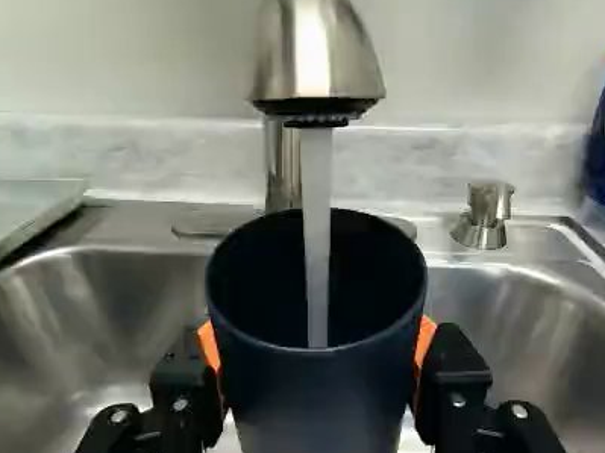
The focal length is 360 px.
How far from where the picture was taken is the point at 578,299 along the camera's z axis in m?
0.291

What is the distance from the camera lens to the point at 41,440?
366 millimetres

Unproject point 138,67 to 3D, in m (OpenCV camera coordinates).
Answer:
(-0.192, -0.186, 0.442)

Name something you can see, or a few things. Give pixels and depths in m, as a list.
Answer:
- faucet (317, 43): 0.122 m

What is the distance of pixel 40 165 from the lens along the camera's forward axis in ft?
1.594

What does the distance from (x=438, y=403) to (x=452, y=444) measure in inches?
0.56

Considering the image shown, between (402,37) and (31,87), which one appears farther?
(31,87)

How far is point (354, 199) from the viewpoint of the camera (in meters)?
0.452

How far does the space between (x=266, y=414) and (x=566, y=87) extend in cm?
46.6

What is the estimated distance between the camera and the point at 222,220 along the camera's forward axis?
0.400 m

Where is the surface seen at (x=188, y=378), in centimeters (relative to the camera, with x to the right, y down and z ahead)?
(-3.8, 5.0, 11.9)

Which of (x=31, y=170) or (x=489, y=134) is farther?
(x=31, y=170)

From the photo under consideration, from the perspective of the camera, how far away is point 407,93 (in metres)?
0.417

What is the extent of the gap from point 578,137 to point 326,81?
40.4 cm

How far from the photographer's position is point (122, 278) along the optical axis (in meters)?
0.386

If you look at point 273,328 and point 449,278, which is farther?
point 449,278

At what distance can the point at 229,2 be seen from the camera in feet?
1.306

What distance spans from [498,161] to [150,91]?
41.7 centimetres
